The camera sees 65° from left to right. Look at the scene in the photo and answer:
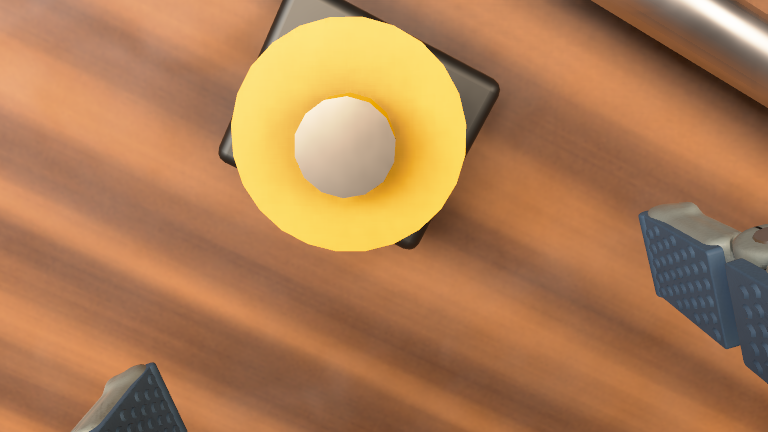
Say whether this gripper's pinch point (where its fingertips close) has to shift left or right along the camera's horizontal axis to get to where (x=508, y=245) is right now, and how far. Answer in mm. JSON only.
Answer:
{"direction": "right", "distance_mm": 40}

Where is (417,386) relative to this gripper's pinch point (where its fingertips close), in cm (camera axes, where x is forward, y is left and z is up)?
(6.3, -0.8, -3.4)

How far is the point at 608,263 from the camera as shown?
217 mm

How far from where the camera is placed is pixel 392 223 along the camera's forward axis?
0.487ft

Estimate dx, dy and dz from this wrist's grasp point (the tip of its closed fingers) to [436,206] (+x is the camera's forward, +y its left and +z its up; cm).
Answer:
(-2.0, -0.8, 3.3)

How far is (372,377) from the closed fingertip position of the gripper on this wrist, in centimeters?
6.9

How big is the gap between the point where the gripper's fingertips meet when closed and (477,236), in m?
0.060

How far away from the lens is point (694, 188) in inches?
8.27

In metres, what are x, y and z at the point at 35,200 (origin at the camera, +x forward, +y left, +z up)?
(0.212, 0.123, 0.005)

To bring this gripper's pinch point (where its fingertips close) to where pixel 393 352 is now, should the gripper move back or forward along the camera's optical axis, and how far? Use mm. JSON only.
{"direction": "forward", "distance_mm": 59}

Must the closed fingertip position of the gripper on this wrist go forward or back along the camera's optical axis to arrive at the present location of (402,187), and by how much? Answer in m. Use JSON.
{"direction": "back", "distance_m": 0.021}

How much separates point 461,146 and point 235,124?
54 millimetres

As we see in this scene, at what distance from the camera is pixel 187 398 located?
0.232m

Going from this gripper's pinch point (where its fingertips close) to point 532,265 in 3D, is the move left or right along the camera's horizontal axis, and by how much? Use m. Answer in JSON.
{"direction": "right", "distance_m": 0.049}

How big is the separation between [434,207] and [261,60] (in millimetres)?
53

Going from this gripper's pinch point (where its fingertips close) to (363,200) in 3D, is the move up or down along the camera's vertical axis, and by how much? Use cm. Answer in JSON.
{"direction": "up", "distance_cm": 3.5}

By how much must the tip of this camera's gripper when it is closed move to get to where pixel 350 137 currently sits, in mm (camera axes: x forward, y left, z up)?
(-38, 12, 48)

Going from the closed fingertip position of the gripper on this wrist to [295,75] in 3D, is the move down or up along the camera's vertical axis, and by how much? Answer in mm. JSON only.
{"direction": "up", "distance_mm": 64}

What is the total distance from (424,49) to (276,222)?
5.4 cm

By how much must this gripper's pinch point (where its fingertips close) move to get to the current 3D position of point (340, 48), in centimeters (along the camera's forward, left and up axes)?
(-3.0, 1.5, 6.9)
